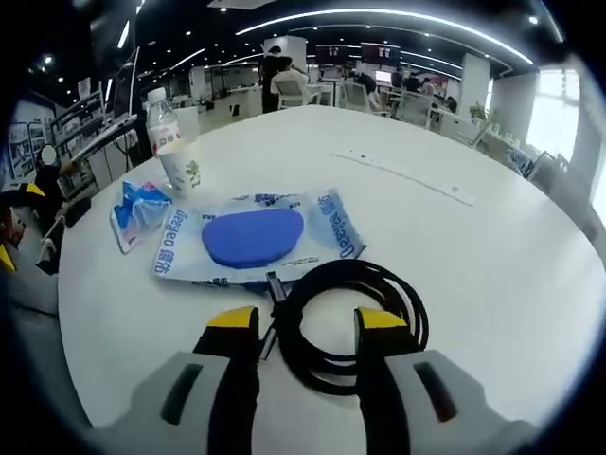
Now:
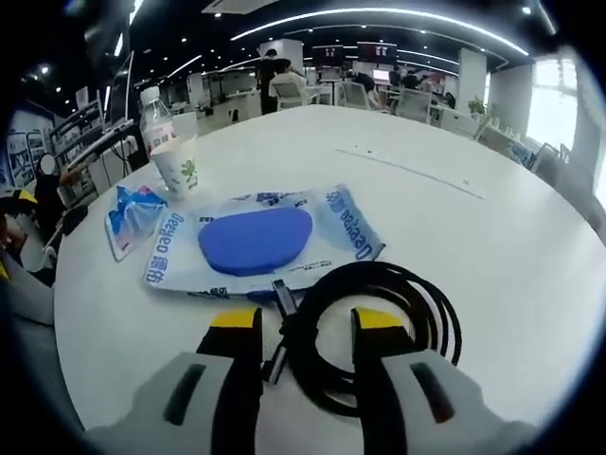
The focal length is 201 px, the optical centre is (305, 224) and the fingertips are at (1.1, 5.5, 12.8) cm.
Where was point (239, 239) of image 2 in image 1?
[238, 236]
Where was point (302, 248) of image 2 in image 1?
[293, 246]
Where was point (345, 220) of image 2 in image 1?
[333, 222]
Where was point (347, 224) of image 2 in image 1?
[335, 225]
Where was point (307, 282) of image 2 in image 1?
[295, 274]
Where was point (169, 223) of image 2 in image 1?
[174, 219]
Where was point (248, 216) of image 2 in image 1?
[247, 215]
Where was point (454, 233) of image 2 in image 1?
[437, 238]
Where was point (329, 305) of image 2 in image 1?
[314, 296]
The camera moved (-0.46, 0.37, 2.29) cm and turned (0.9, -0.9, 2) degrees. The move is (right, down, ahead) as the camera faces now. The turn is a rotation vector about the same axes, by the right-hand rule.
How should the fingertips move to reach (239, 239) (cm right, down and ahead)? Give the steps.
Match in image 1: (238, 236)
Lens distortion: small
With the camera's turn undone = (238, 236) rotated by (-0.9, 0.9, -2) degrees = (242, 241)
Shift in x = 242 − 239 = 3 px, too small to triangulate
Estimated depth ≈ 17.0 cm
Right of the camera ≈ -5.9 cm
Down from the camera ≈ 1.3 cm
From the fingertips = (right, down, depth) − fingertips = (-5.9, 1.3, 17.0) − (1.1, 5.5, 12.8) = (-7.0, -4.2, 4.2) cm
Is that point where the fingertips would close? no
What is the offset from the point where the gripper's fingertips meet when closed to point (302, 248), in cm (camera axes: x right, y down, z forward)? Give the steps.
Match in image 1: (293, 246)
Lens distortion: small
With the camera's turn undone = (293, 246) rotated by (-0.9, 0.9, -2) degrees = (297, 250)
Shift in x = 297 − 302 = -5 px, too small to triangulate
Estimated depth ≈ 16.0 cm
Right of the camera = (x − centre x) × depth ÷ focal length = (302 − 305) × 16.0 ÷ 201 = -0.2 cm
Down from the camera = (y − centre y) × depth ÷ focal length = (248 − 224) × 16.0 ÷ 201 = 1.9 cm
From the fingertips = (right, down, depth) − fingertips = (-0.2, 1.9, 16.0) − (1.1, 5.5, 12.8) = (-1.3, -3.6, 3.2) cm
Is that point where the fingertips would close? no
